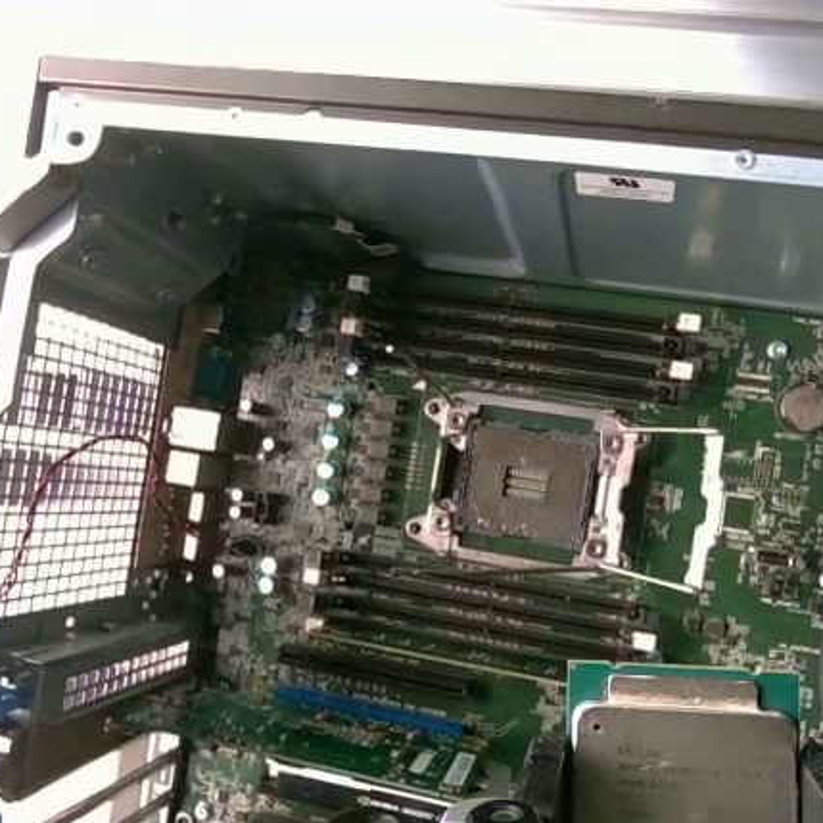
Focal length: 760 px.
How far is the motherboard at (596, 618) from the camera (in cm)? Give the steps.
Actual size ≈ 27.8 cm
Endpoints: (196, 575), (818, 642)
Size in the image = √((818 - 196)² + (642 - 575)²) = 626 px
Distance from the camera = focal length × actual size / size in the image = 760 × 27.8 / 626 = 33.8 cm
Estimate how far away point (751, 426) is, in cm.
32.0
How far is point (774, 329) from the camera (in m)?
0.32
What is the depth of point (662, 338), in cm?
32.4
